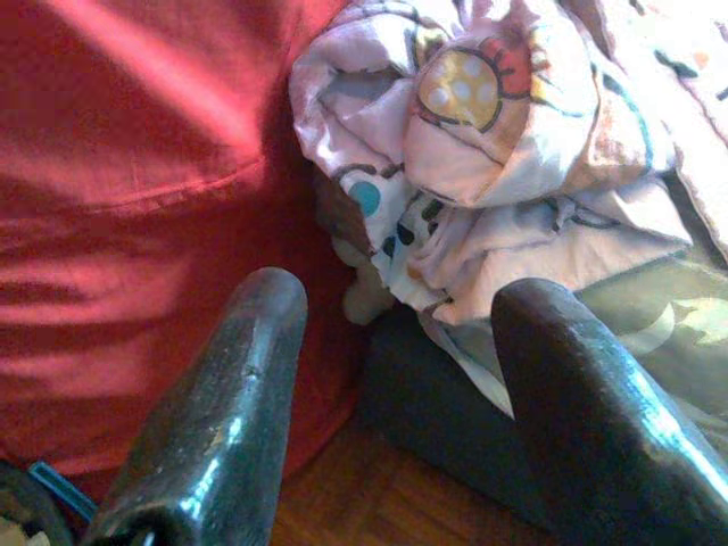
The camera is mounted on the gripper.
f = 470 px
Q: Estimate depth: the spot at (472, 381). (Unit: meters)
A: roughly 0.436 m
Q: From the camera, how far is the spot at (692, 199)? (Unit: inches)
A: roughly 12.5 in
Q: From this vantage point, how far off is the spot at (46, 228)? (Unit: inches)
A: roughly 8.9 in
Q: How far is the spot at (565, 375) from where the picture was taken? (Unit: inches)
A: roughly 2.8 in
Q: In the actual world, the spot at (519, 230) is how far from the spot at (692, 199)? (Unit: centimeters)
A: roughly 12.8 cm
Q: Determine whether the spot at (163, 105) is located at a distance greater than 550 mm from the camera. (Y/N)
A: N
